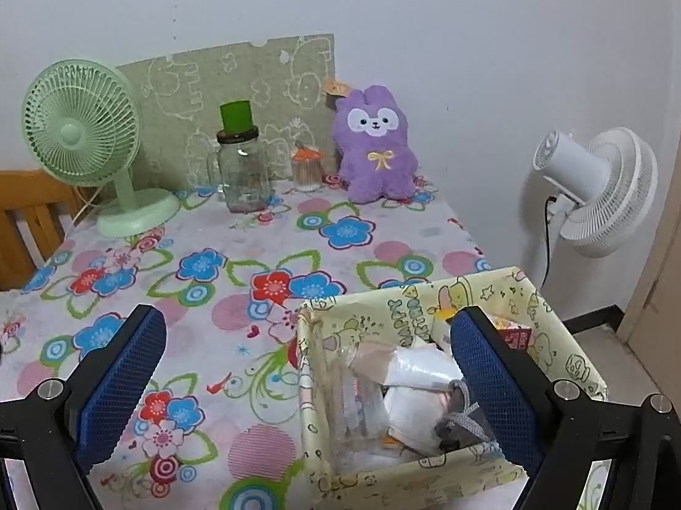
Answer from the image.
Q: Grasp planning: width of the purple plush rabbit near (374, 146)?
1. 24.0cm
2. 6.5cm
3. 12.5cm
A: 3.
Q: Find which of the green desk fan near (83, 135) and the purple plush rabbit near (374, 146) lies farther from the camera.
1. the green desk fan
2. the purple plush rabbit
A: 2.
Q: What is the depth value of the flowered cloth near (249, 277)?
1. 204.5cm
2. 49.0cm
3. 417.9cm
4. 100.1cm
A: 2.
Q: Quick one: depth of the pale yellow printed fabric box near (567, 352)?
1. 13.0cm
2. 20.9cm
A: 2.
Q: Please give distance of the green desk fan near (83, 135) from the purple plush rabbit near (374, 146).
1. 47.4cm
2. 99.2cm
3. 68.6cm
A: 1.
